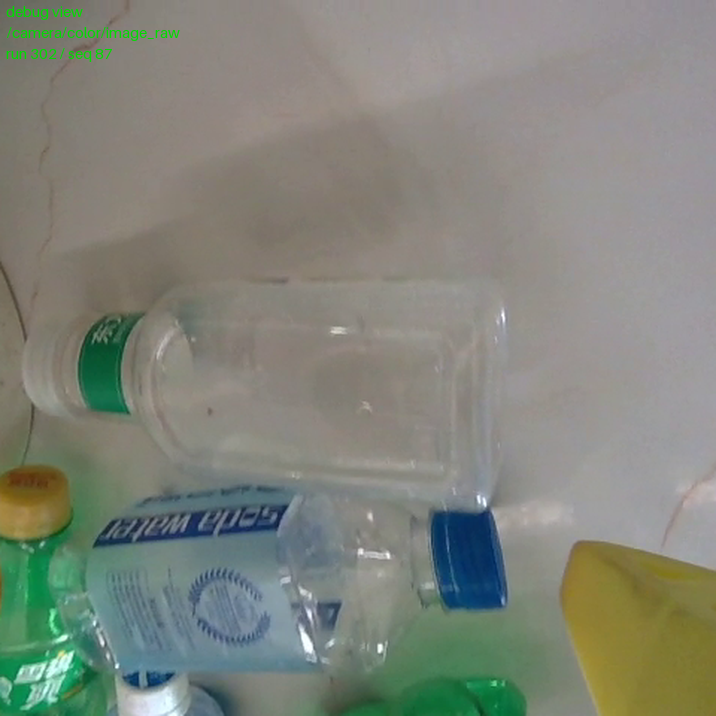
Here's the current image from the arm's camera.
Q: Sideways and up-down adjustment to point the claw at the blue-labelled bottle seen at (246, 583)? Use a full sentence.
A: For a straight-on approach to the blue-labelled bottle seen at (246, 583), shift the end effector 1.0 centimeters to the left and 7.7 centimeters down.
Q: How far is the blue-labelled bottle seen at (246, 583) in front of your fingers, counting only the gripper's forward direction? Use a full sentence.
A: The forward distance from the fingertips along the gripper's axis to the blue-labelled bottle seen at (246, 583) is 6.6 centimeters.
